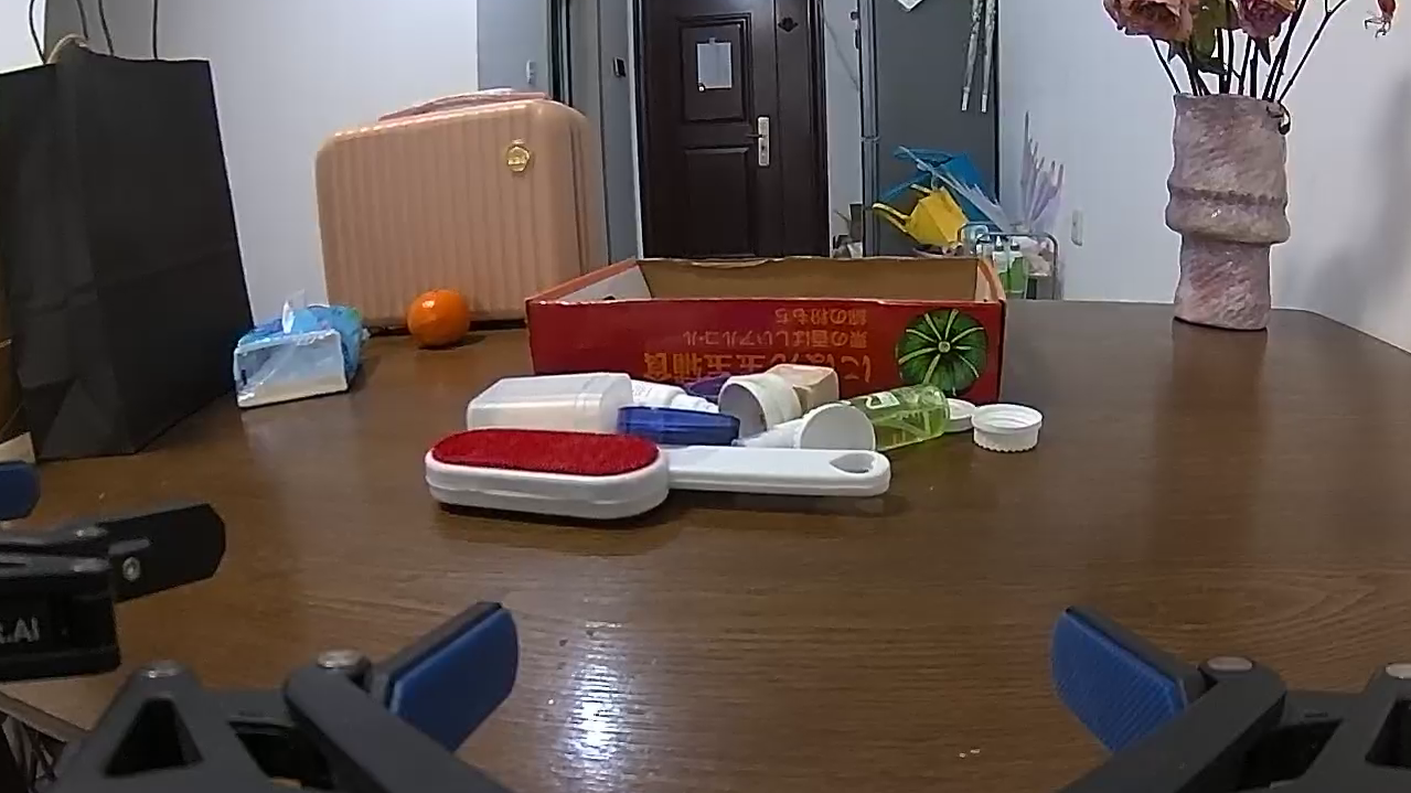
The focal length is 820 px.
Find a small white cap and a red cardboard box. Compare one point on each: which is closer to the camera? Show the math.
Small white cap: at (1003, 425), depth ≈ 44.5 cm
Red cardboard box: at (672, 321), depth ≈ 53.3 cm
Depths: 44.5 < 53.3
Closer: small white cap
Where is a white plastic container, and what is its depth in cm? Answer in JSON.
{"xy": [549, 400], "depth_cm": 43.2}
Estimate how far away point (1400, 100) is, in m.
0.633
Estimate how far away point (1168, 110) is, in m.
1.367
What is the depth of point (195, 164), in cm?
58.1
